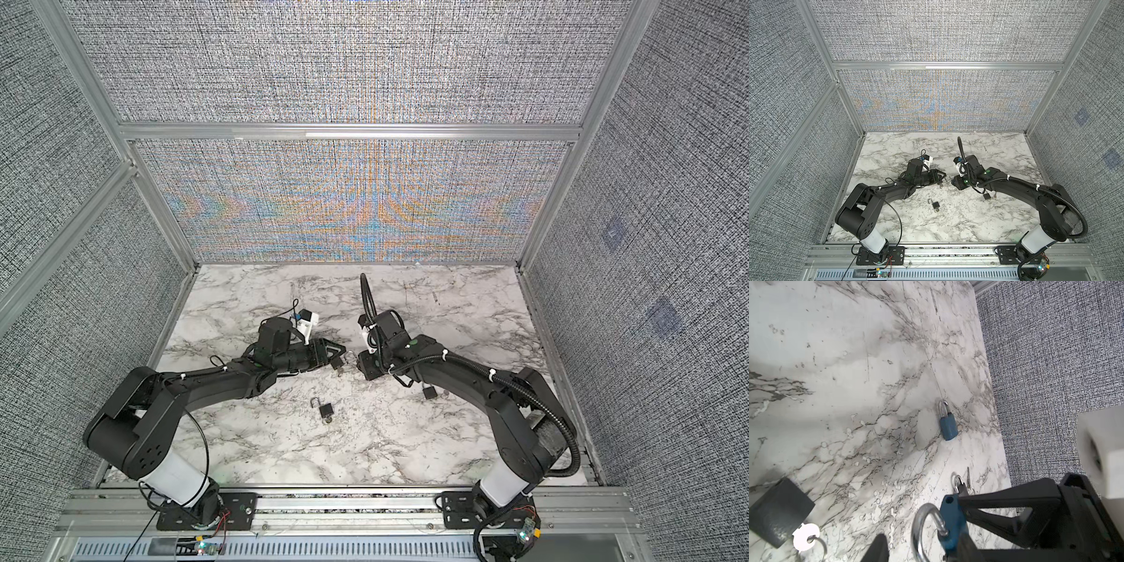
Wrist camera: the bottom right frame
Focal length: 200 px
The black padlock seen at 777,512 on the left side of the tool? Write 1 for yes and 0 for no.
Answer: 1
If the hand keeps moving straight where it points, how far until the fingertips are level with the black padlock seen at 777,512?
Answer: 3.2 centimeters
